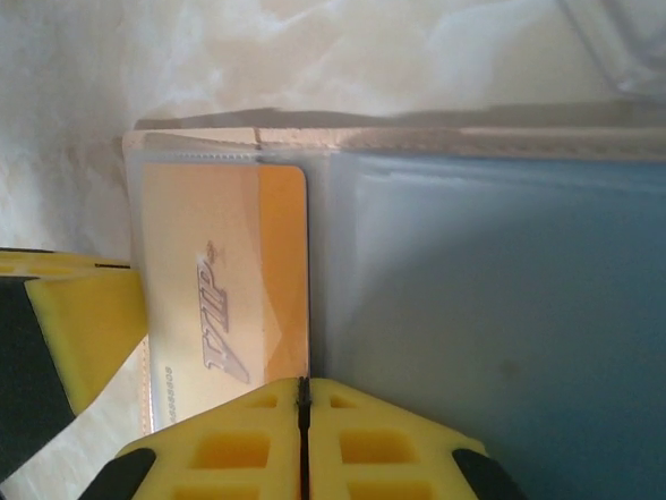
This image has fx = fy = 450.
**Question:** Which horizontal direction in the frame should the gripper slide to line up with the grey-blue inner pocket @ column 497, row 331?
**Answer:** right

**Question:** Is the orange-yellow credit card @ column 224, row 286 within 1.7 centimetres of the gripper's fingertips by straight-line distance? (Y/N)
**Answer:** N

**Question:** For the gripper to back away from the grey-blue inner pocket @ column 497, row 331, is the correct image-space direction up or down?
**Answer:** down

